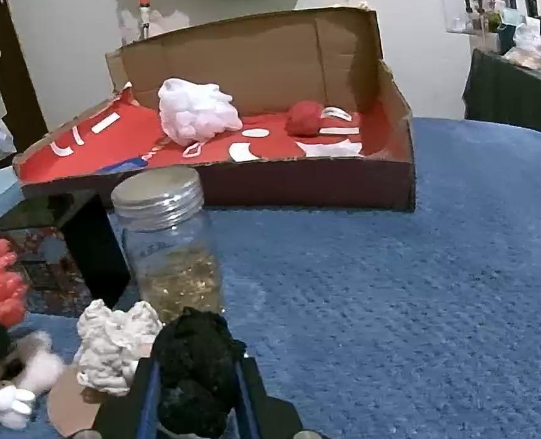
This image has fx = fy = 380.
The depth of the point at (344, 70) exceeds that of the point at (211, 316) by 0.329 m.
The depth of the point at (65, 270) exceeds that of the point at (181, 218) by 0.024 m.
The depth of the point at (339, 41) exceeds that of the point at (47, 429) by 0.304 m.
